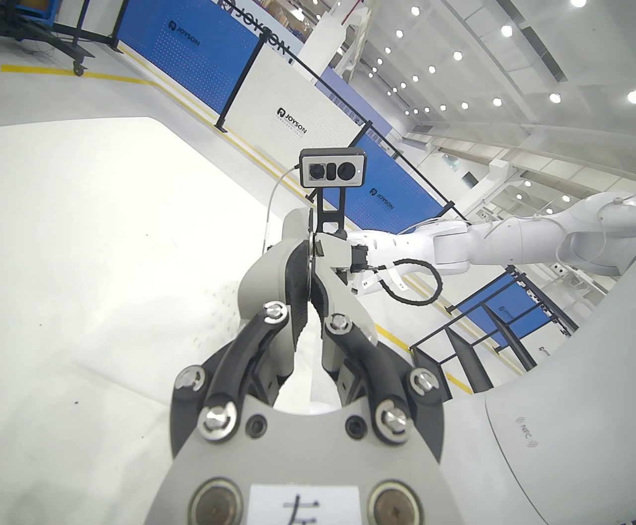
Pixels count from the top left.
When the point at [503, 34] and the point at [206, 185] are compared by distance to the camera, the closer is the point at [206, 185].
The distance from the point at [126, 428] to the point at [503, 34] is 6.5 m.
Looking through the camera, the point at [369, 191] is about 3.2 m away.
In camera coordinates, the point at [72, 78] has a depth of 1.7 m.
The point at [201, 21] is farther from the camera than the point at [126, 428] by 2.2 m.
The camera sees the point at [251, 46] at a depth of 2.5 m.
